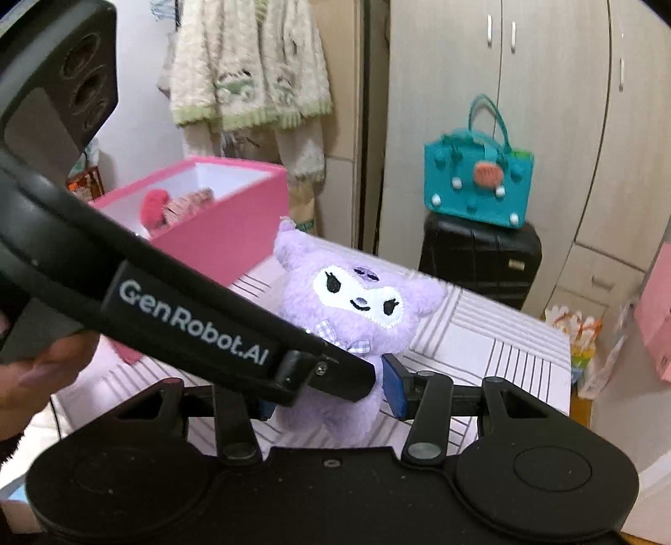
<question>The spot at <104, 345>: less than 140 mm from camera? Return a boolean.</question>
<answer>false</answer>
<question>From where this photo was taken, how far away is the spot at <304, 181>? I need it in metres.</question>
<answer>That's 1.208 m.</answer>
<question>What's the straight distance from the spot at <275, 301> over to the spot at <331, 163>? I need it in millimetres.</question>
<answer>Approximately 1045 mm.</answer>
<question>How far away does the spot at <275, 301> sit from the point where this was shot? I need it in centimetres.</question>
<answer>The spot at <275, 301> sits about 34.7 cm away.</answer>
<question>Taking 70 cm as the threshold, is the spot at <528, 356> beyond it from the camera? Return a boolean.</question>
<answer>false</answer>
